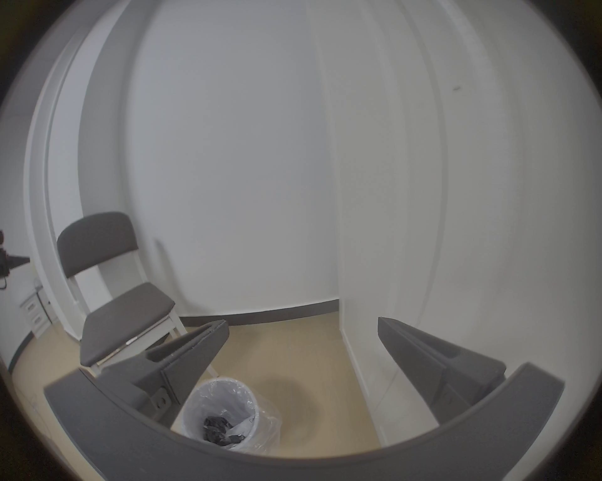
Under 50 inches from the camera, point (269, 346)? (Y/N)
Y
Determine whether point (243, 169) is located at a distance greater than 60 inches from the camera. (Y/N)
N
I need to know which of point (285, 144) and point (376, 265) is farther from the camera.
point (285, 144)
